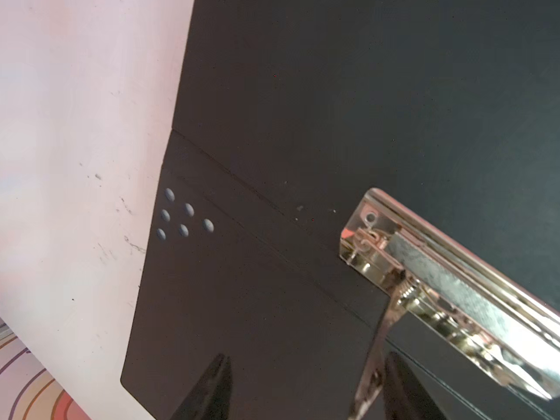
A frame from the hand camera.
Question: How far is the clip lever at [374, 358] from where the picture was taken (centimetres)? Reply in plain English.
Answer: The depth of the clip lever at [374, 358] is 14.0 centimetres.

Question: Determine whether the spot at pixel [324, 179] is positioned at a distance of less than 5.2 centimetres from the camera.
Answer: no

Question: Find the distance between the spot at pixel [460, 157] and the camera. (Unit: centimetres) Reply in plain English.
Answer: The depth of the spot at pixel [460, 157] is 9.7 centimetres.

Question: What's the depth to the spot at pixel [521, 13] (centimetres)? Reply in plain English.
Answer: In camera coordinates, the spot at pixel [521, 13] has a depth of 7.8 centimetres.

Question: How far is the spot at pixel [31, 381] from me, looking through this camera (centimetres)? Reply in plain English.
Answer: Seen from the camera, the spot at pixel [31, 381] lies at a depth of 43.9 centimetres.

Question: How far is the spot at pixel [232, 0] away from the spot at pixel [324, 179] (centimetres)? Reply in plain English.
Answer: The spot at pixel [324, 179] lies at a distance from the spot at pixel [232, 0] of about 7.8 centimetres.

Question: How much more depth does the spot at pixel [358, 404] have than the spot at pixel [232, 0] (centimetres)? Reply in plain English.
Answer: Relative to the camera, the spot at pixel [358, 404] is deeper than the spot at pixel [232, 0] by 3.3 centimetres.

